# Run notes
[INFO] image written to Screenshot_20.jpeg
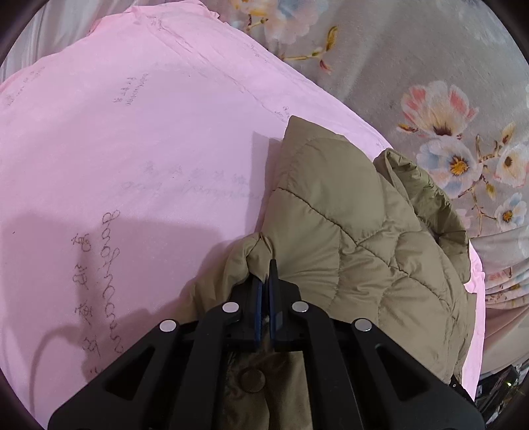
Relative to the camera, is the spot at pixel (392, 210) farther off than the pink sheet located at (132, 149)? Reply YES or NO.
YES
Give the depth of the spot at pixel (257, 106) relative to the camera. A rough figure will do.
24 centimetres
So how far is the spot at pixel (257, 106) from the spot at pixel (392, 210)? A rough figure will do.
20 centimetres
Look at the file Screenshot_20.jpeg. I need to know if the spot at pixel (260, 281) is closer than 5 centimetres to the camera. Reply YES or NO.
NO
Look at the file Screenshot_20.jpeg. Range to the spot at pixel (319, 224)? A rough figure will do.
13 centimetres
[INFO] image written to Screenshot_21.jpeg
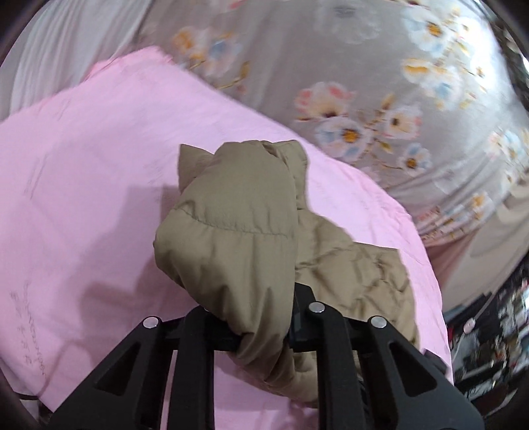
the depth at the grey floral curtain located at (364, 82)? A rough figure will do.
52 centimetres
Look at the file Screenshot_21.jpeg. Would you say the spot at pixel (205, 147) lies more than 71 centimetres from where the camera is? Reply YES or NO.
NO
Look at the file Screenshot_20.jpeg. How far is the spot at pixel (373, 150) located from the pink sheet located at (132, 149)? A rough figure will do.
37 centimetres
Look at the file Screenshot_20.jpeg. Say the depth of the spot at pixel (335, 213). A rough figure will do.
13 centimetres
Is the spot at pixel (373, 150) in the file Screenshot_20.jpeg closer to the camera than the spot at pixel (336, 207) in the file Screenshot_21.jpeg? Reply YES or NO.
YES
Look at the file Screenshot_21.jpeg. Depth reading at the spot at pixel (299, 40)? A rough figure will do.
46 centimetres
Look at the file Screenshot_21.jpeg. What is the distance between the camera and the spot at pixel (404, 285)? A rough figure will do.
30 centimetres
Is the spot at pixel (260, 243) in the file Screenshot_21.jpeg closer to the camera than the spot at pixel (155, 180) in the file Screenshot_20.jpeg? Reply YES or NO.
YES
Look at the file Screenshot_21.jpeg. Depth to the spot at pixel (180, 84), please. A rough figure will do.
50 centimetres
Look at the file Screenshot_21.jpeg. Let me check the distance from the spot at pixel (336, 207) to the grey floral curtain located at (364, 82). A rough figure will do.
44 centimetres
